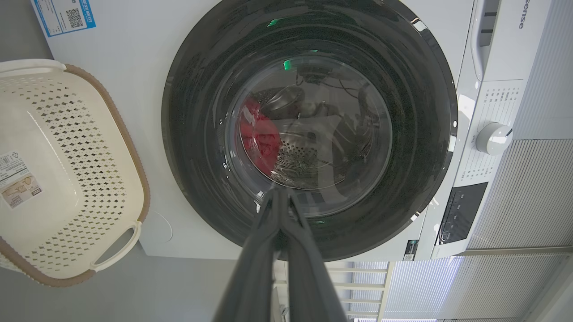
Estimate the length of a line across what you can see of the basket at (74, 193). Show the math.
Real size ≈ 29.8 cm
Endpoints: (74, 66), (74, 284)
Size in the image = 284 - 66 = 218 px
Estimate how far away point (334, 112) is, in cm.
38.2
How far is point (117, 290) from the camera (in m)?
0.478
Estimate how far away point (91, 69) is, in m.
0.349
